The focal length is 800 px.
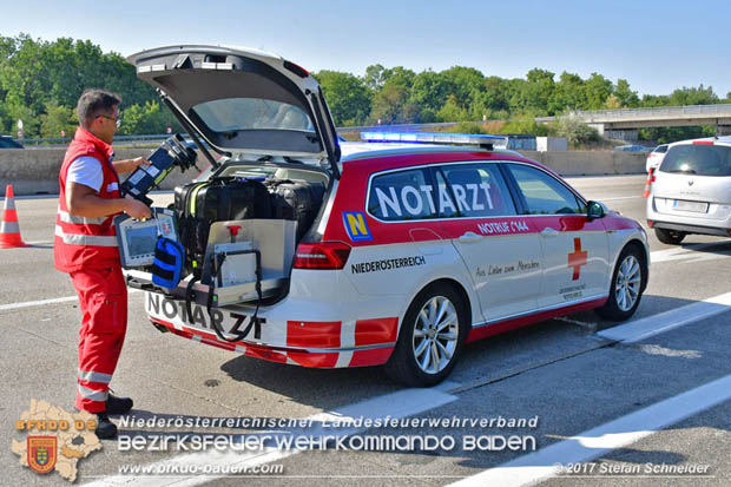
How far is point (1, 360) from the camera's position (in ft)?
19.5

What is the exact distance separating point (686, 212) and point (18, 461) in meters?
11.0

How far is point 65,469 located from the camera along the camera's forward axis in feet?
13.7

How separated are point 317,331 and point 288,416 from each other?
566 millimetres

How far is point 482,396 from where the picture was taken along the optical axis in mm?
5367

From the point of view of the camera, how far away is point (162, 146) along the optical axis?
5102 millimetres

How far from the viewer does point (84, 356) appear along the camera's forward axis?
462 centimetres

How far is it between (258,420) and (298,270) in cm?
95

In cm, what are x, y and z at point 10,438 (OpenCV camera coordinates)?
(-201, 110, 451)

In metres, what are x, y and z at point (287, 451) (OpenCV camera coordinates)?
(-0.44, 1.16, 4.45)

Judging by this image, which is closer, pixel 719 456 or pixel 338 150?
pixel 719 456

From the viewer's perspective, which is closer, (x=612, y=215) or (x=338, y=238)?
(x=338, y=238)

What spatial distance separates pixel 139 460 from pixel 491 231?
9.90 feet

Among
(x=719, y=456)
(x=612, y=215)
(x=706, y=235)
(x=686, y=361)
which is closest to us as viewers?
(x=719, y=456)

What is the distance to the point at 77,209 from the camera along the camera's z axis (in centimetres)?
446

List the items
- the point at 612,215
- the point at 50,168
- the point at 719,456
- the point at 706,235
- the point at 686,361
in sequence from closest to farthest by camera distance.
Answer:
the point at 719,456
the point at 686,361
the point at 612,215
the point at 706,235
the point at 50,168

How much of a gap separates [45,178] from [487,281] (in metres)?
17.5

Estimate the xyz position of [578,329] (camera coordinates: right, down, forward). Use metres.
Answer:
(1.94, 0.79, 7.29)

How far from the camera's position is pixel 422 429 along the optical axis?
15.6 feet

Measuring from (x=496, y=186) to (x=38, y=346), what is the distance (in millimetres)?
3855

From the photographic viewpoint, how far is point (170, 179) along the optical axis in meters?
23.0

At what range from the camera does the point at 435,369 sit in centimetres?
554

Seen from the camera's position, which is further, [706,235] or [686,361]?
[706,235]
